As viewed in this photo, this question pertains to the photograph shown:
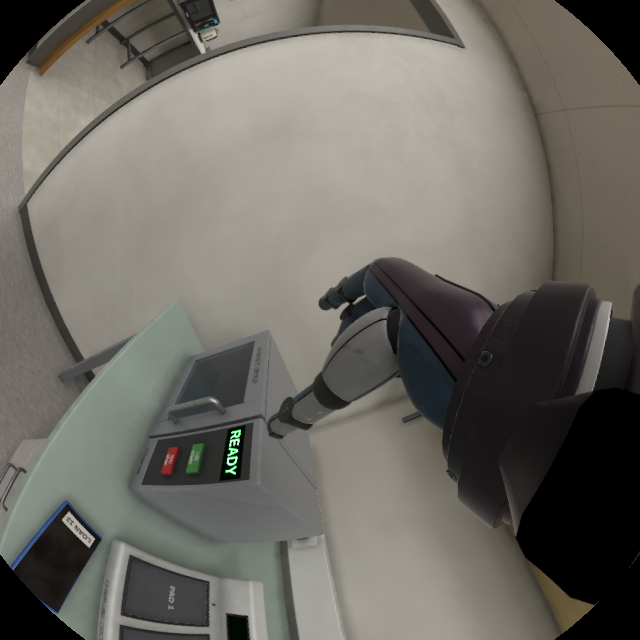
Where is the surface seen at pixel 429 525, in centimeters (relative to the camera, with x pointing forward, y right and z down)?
(48.3, 33.4, 62.7)

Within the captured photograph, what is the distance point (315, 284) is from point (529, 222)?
1051mm

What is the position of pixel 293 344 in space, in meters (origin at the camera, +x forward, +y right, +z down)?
(0.819, -0.091, 0.085)

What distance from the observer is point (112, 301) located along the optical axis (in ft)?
2.123

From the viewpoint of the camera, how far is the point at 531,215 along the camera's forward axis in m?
0.732

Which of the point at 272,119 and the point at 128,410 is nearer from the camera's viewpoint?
the point at 128,410

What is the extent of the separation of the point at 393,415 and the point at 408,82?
51.23 inches

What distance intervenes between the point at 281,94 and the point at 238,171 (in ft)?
0.939

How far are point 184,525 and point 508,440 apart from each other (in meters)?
0.524

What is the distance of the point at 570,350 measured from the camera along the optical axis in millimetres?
22

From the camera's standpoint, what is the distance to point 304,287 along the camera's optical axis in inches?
29.26

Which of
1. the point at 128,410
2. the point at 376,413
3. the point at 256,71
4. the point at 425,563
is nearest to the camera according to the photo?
the point at 128,410

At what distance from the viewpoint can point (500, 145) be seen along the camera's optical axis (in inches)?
23.35

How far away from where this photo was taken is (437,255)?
759mm

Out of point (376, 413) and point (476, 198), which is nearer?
point (476, 198)

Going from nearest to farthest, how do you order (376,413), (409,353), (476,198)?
(409,353)
(476,198)
(376,413)

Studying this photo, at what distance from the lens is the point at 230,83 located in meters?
0.435

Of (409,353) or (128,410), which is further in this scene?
(128,410)

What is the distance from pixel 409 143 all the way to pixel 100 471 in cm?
106.5

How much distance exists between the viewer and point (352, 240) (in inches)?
27.68

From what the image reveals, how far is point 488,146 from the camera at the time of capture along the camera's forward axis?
59.6 cm

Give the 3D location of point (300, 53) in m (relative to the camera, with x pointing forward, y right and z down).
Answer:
(0.413, -0.062, -0.845)

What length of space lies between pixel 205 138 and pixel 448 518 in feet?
4.467
